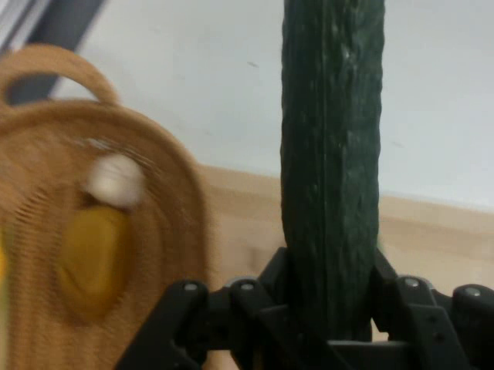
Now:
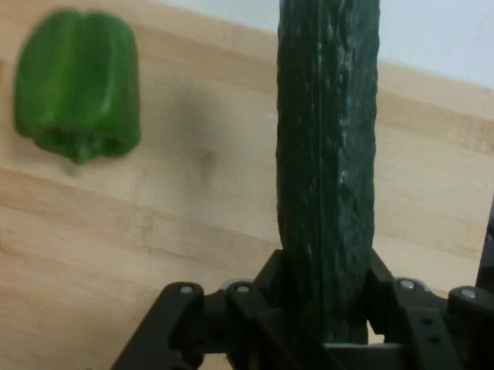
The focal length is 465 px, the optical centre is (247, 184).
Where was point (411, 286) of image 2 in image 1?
on the gripper
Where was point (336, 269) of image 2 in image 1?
moved
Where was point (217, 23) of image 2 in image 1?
[415, 203]
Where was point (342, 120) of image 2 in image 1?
moved
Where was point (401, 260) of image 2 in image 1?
out of view
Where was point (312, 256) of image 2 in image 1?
moved
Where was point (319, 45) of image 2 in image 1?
moved
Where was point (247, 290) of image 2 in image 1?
on the gripper
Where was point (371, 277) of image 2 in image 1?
on the gripper
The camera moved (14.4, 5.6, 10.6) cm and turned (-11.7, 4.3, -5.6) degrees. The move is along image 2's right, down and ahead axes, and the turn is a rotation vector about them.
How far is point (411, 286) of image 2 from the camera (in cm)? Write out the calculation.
Same point in image 1: it moves with the camera, so can't triangulate
Depth by eye: about 13.6 cm
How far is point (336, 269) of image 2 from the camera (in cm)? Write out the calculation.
Same point in image 1: it moved, so can't triangulate
Depth by eye: about 14.9 cm
